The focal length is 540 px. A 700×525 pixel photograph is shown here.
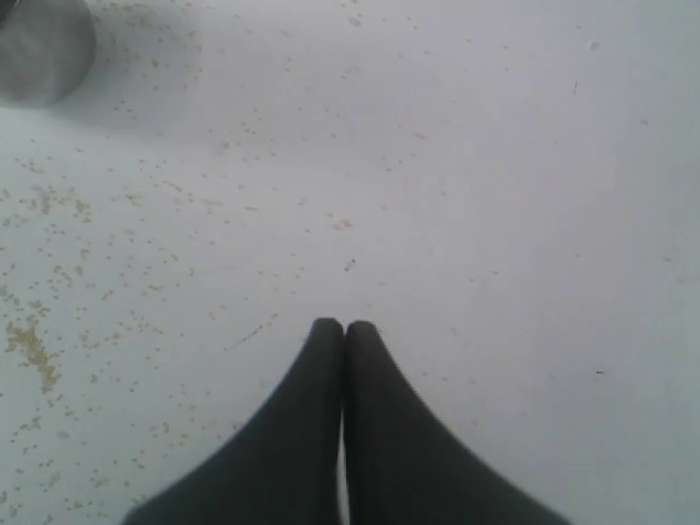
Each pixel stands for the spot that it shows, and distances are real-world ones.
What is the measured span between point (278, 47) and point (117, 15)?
0.09 m

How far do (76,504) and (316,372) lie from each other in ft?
0.81

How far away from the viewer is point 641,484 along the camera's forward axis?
287 millimetres

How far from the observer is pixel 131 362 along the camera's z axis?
0.936 ft

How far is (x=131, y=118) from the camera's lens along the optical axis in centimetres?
30.2

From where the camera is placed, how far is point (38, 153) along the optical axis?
297 mm

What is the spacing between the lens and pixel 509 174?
30.6cm

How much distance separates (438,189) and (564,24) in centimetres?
12.7

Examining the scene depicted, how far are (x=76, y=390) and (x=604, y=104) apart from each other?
32.8 centimetres

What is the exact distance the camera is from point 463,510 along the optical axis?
0.06 m

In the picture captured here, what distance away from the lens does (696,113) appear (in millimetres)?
315

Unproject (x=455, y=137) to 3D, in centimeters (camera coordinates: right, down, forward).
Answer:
(6.0, -7.1, 30.8)

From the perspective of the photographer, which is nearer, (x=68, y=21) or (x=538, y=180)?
(x=68, y=21)

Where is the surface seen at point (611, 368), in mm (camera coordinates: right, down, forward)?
(139, 56, 294)

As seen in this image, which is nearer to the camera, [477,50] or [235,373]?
[235,373]

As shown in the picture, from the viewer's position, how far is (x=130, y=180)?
298mm

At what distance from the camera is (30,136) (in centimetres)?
29.8

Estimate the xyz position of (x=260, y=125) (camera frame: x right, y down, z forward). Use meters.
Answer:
(-0.050, -0.078, 0.305)

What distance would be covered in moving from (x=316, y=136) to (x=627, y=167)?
0.18 metres

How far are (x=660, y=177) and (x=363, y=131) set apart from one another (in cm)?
17.0

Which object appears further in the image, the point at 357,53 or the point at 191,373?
the point at 357,53
